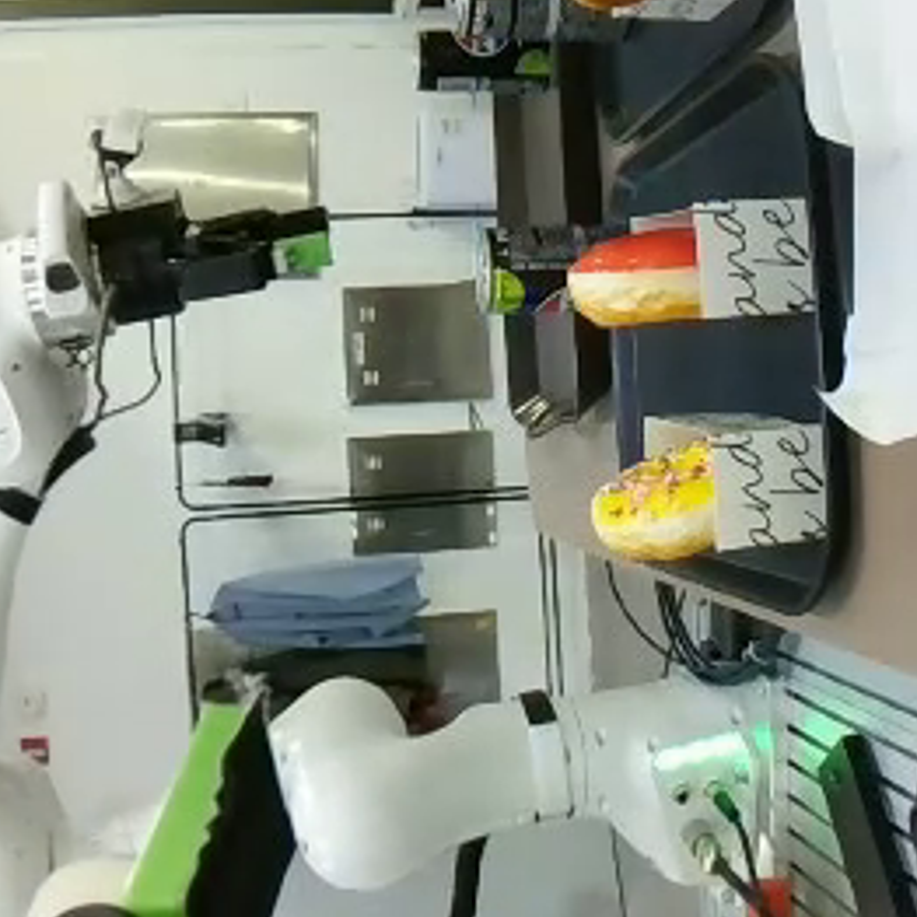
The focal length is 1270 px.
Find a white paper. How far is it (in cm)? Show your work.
Position in the image: (757, 250)
Edge pixels: (698, 259), (813, 259)
Span in pixels = 813 - 698 = 115 px
Actual span ≈ 5.2 cm
Distance = focal length × actual span / span in pixels = 1270 × 5.2 / 115 = 57.4 cm
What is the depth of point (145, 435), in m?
3.68
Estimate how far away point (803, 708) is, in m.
0.95
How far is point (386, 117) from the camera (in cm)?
385.0
